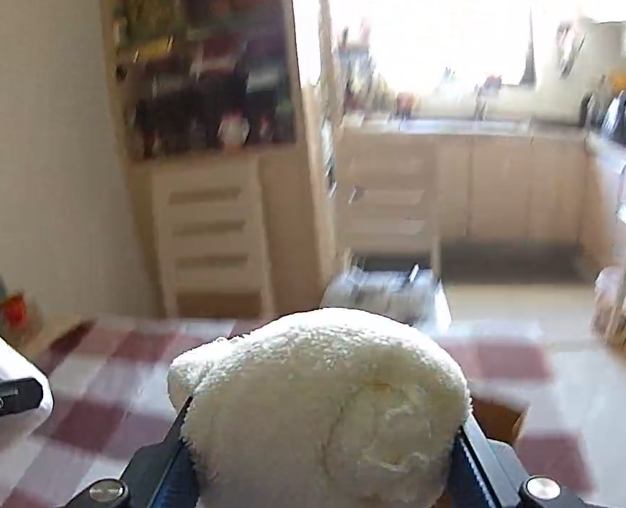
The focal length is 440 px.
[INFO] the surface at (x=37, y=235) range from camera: 102.9cm
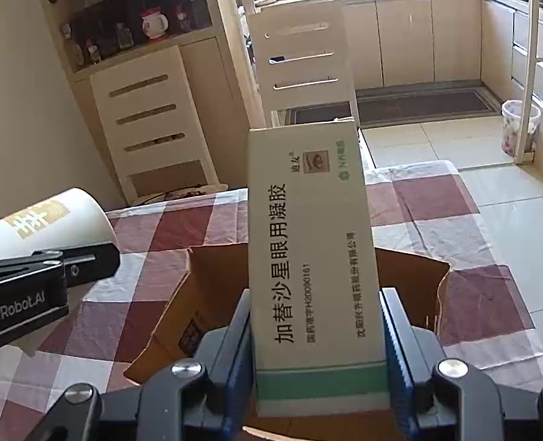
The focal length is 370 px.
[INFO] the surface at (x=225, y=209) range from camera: 63.5cm
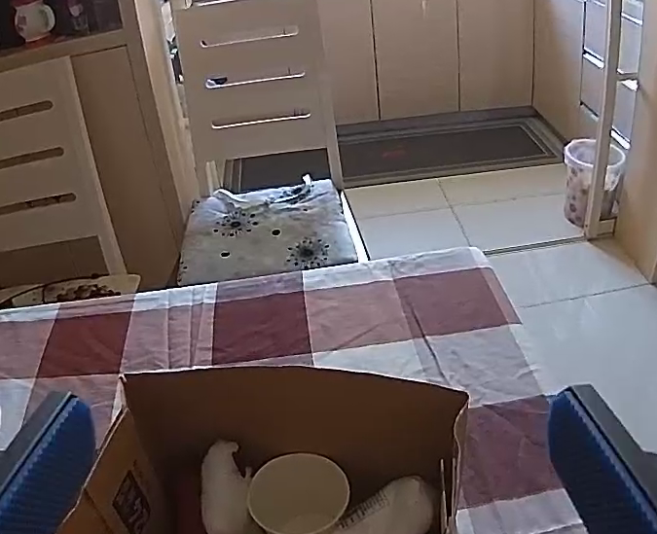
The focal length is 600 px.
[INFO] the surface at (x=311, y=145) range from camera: 147.4cm
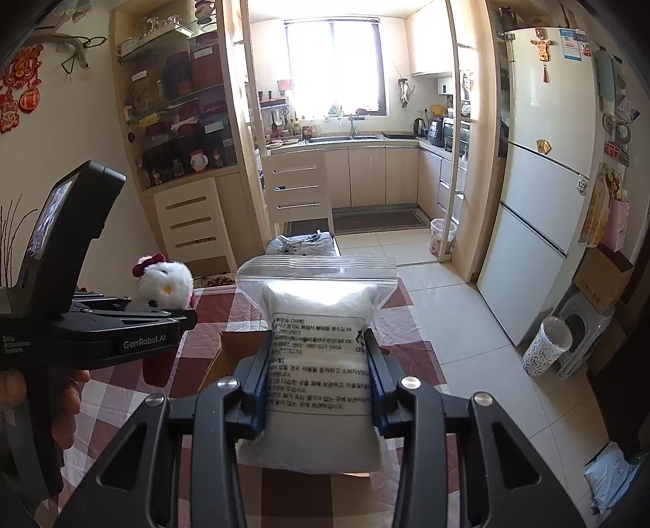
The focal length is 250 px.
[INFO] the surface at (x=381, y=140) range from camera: 216.3cm
